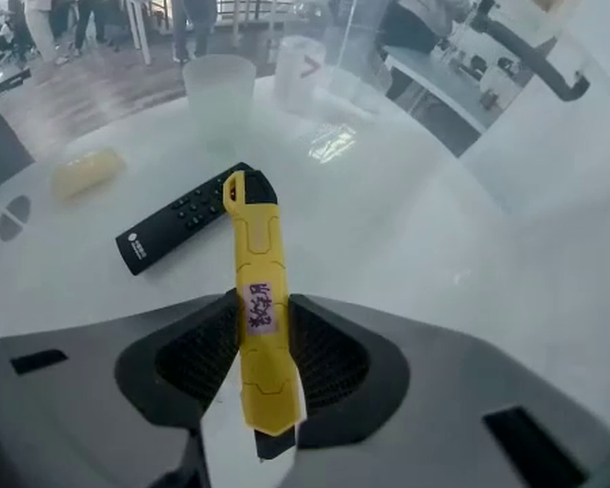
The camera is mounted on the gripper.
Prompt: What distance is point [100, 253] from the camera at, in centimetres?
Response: 15.0

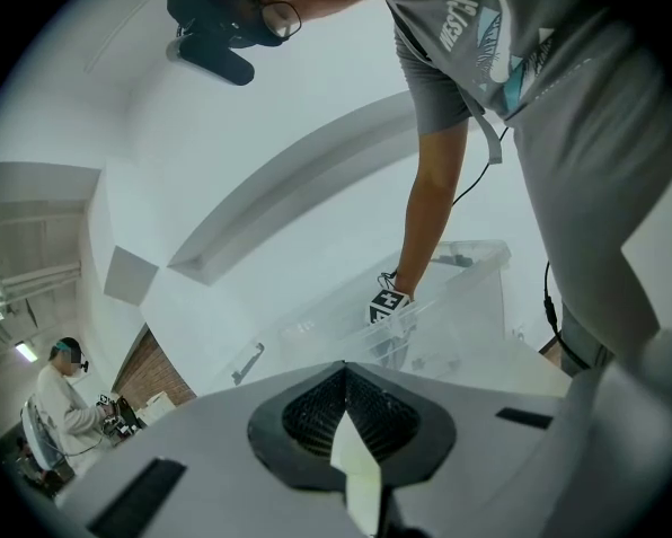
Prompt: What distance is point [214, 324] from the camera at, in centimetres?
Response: 65.0

